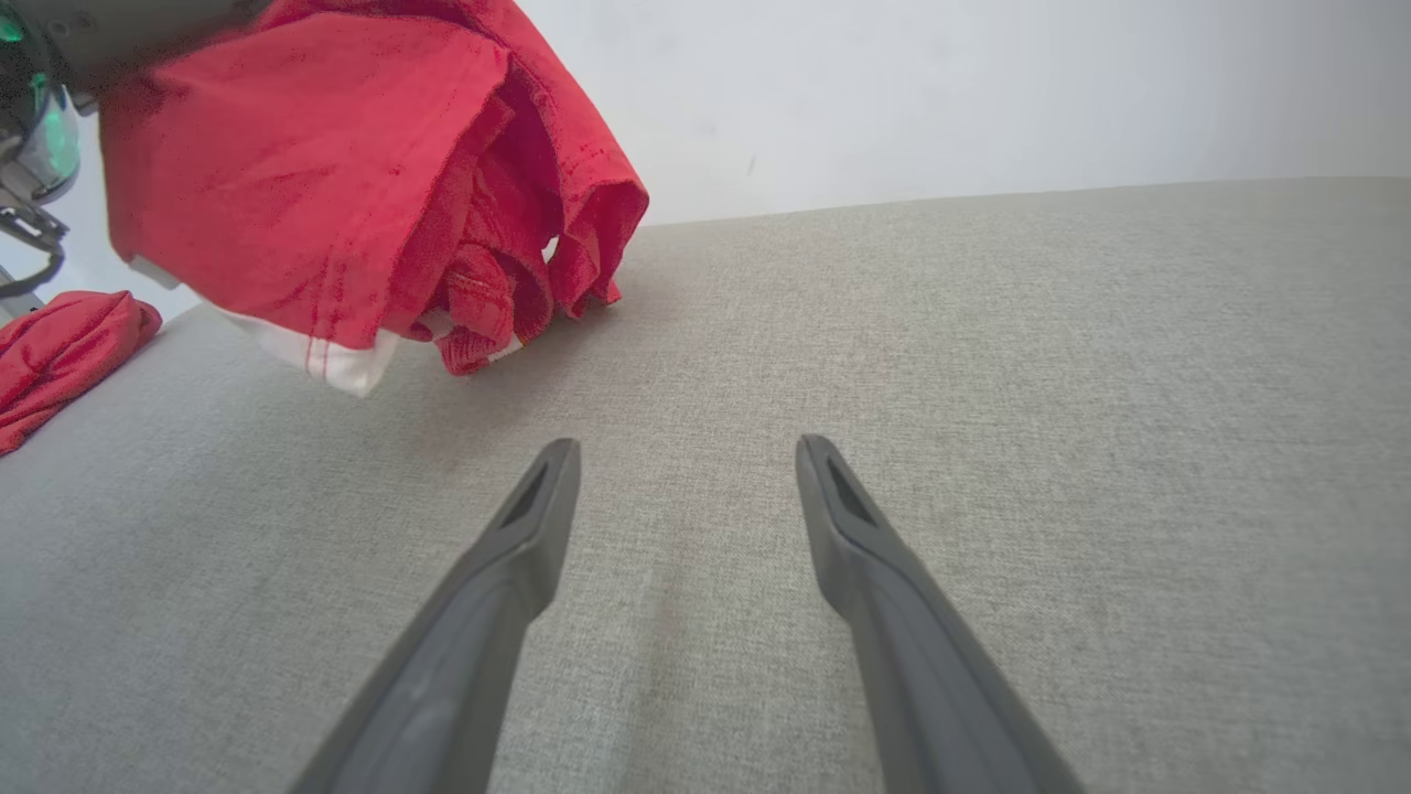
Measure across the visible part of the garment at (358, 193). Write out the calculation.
True span ≈ 15.1 cm
Edge pixels: (178, 281), (579, 86)
Span in pixels = √((579 − 178)² + (281 − 86)²) = 446 px
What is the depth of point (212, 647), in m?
0.185
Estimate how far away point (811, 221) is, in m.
0.353
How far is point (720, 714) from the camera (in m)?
0.137
